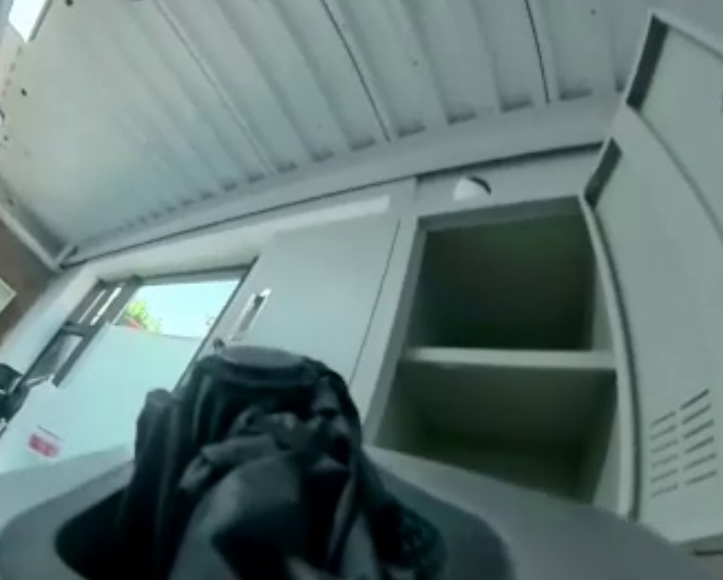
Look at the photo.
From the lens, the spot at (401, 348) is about 17.3 in away.
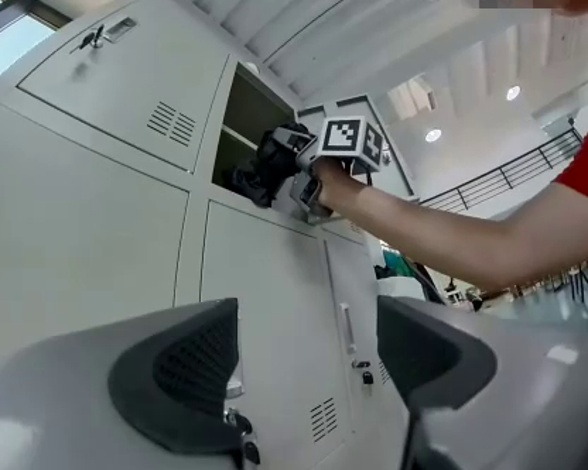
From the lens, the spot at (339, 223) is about 24.1 in away.
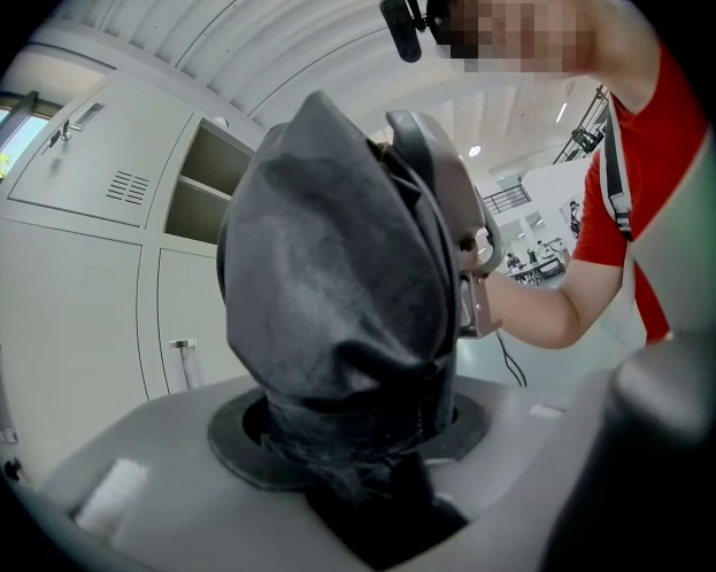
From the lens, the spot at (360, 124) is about 50.4 in away.
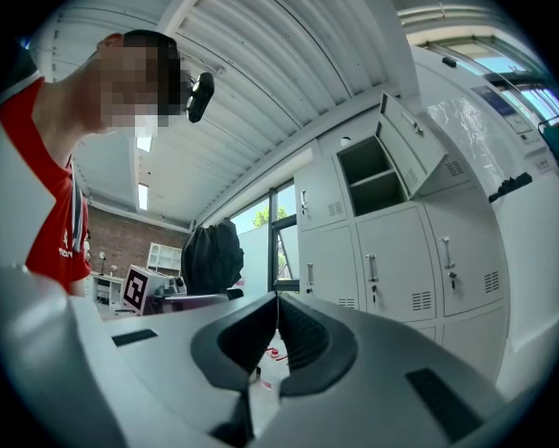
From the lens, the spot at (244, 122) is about 58.9 in away.
